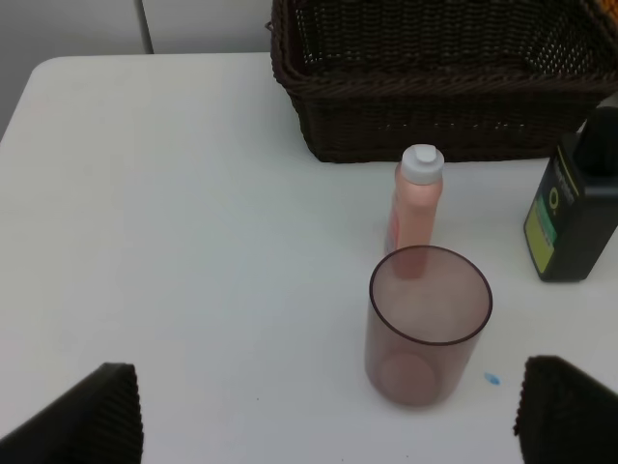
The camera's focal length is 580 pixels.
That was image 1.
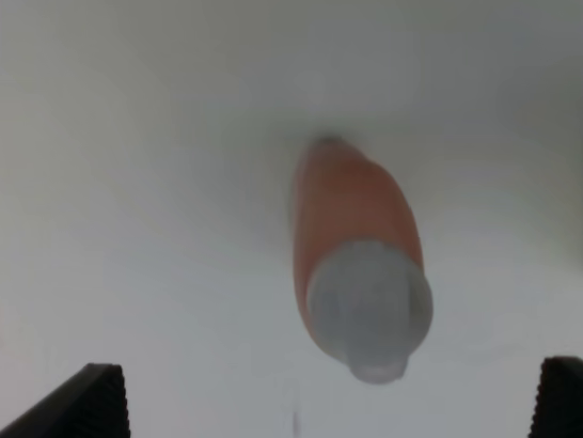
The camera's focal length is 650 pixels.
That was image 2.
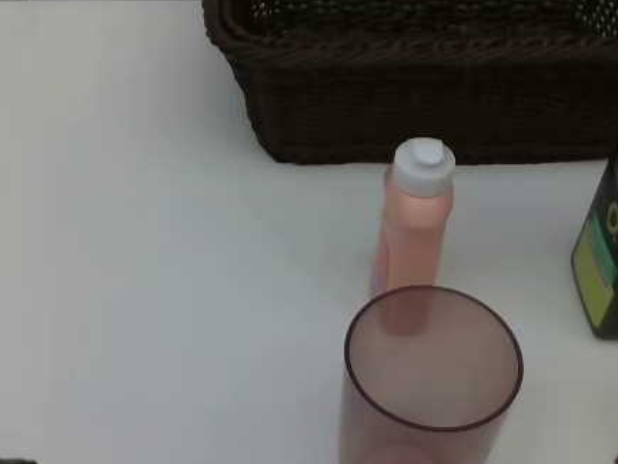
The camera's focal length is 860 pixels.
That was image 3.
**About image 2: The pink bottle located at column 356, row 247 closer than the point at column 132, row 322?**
yes

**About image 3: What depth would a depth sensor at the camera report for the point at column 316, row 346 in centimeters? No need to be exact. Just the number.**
47

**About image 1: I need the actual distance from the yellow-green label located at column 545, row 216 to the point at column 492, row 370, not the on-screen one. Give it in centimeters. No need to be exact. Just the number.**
12

